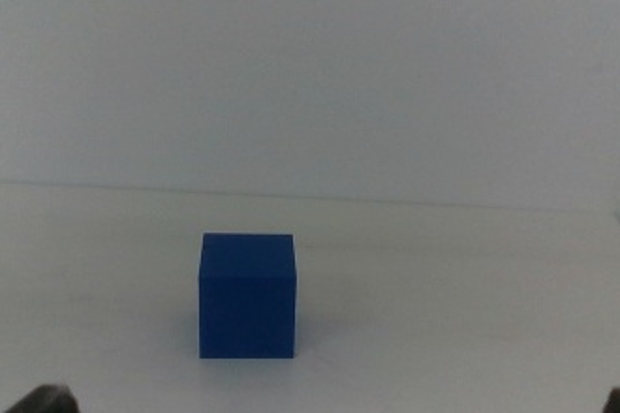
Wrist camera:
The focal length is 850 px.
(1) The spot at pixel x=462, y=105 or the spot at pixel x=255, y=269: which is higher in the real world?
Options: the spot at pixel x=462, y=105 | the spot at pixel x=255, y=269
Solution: the spot at pixel x=462, y=105
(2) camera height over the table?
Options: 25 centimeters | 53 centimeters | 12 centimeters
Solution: 25 centimeters
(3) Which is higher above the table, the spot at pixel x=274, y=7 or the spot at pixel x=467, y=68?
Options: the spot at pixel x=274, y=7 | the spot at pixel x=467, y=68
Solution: the spot at pixel x=274, y=7
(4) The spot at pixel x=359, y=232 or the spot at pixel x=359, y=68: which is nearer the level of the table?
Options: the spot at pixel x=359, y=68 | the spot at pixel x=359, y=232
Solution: the spot at pixel x=359, y=232
